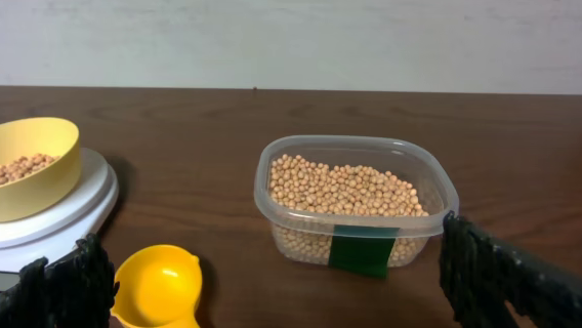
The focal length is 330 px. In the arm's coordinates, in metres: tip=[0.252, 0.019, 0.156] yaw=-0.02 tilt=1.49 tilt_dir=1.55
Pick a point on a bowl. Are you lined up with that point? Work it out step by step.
Bowl: at (10, 167)
Going straight down, the gripper lands: below the image
Error right in the image ≈ -0.254 m
Error up in the image ≈ 0.206 m
Image right, in the arm's axes = (cos(yaw), sin(yaw)) = (cos(-0.02), sin(-0.02)) = (1.000, -0.020)
Image up, in the arm's axes = (-sin(yaw), cos(yaw)) = (0.020, 1.000)
Move = error right × image right + error up × image up = -0.254 × (1.000, -0.020) + 0.206 × (0.020, 1.000) = (-0.250, 0.211) m
Goal = tip + move = (0.252, 0.019) + (-0.250, 0.211) = (0.002, 0.230) m
Length of the move = √((-0.250)² + 0.211²) = 0.327 m
Lined up (within 0.02 m)? 0.327 ≥ 0.02, so no
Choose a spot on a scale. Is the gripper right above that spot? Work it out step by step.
Scale: at (27, 219)
Going straight down, the gripper lands: below the image
Error right in the image ≈ -0.207 m
Error up in the image ≈ 0.149 m
Image right, in the arm's axes = (cos(yaw), sin(yaw)) = (cos(-0.02), sin(-0.02)) = (1.000, -0.020)
Image up, in the arm's axes = (-sin(yaw), cos(yaw)) = (0.020, 1.000)
Move = error right × image right + error up × image up = -0.207 × (1.000, -0.020) + 0.149 × (0.020, 1.000) = (-0.204, 0.153) m
Goal = tip + move = (0.252, 0.019) + (-0.204, 0.153) = (0.048, 0.172) m
Length of the move = √((-0.204)² + 0.153²) = 0.255 m
Lined up (within 0.02 m)? 0.255 ≥ 0.02, so no
